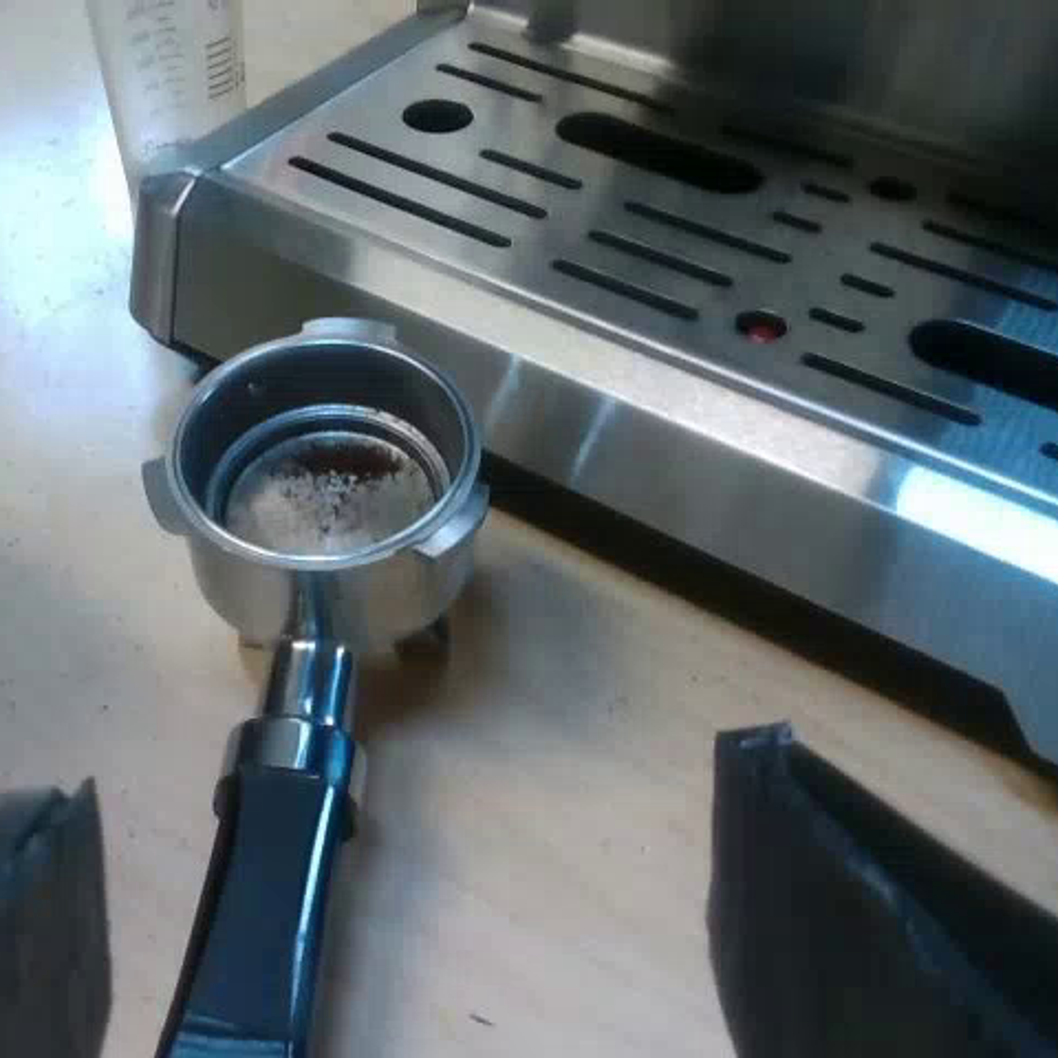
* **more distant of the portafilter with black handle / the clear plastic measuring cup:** The clear plastic measuring cup
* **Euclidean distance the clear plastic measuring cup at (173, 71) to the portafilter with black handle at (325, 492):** 0.19 m
